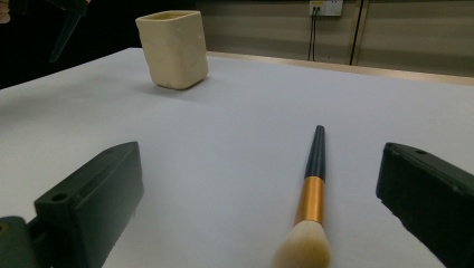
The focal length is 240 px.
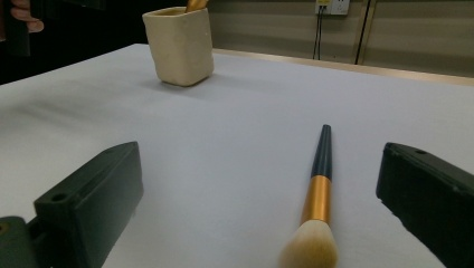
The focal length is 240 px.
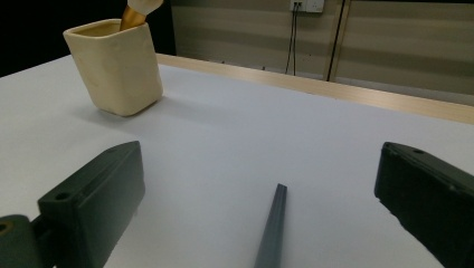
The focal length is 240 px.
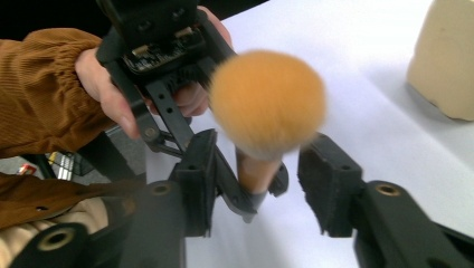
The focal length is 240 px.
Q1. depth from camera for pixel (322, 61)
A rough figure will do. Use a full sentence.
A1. Pixel (322, 61) appears at a camera distance of 33 cm.

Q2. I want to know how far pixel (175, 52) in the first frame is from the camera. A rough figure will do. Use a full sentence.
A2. The z-distance from the camera to pixel (175, 52) in the first frame is 36 cm.

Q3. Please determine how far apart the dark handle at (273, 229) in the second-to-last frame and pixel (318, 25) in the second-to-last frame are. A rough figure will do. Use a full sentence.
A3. The segment joining the dark handle at (273, 229) in the second-to-last frame and pixel (318, 25) in the second-to-last frame has a length of 134 cm.

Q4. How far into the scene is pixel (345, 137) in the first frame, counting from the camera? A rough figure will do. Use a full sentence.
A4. The camera sees pixel (345, 137) in the first frame at a depth of 26 cm.

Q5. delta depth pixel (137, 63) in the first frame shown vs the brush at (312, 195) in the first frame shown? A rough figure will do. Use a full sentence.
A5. The distance from the camera to pixel (137, 63) in the first frame shown exceeds that to the brush at (312, 195) in the first frame shown by 36 cm.

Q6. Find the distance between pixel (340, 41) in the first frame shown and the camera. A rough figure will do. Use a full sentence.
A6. Pixel (340, 41) in the first frame shown is at a depth of 135 cm.

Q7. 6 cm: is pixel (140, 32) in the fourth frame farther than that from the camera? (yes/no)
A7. yes

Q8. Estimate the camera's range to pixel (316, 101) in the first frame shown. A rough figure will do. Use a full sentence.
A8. Seen from the camera, pixel (316, 101) in the first frame shown lies at a depth of 33 cm.

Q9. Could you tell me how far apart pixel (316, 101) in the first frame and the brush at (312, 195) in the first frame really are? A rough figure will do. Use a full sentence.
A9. The distance separating pixel (316, 101) in the first frame and the brush at (312, 195) in the first frame is roughly 18 cm.

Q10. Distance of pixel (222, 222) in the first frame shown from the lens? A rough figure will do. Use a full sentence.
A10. The photo places pixel (222, 222) in the first frame shown at a depth of 18 cm.

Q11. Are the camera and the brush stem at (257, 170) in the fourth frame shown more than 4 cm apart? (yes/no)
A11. yes

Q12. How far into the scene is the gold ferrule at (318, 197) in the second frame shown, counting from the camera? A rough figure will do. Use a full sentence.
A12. The distance between the camera and the gold ferrule at (318, 197) in the second frame shown comes out to 17 cm.

